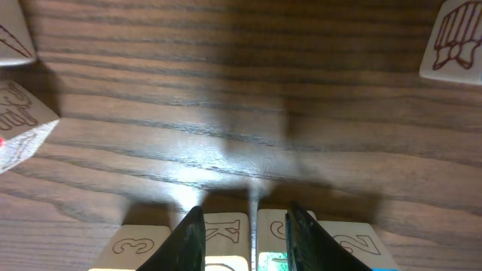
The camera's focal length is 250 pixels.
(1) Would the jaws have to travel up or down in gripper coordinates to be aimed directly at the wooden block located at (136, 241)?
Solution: Down
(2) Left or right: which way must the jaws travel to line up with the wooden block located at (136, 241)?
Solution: Left
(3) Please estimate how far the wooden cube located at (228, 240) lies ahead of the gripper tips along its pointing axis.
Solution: 1.1 centimetres
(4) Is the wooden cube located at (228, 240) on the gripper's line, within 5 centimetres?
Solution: Yes
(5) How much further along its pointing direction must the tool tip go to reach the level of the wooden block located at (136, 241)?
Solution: 1.9 centimetres
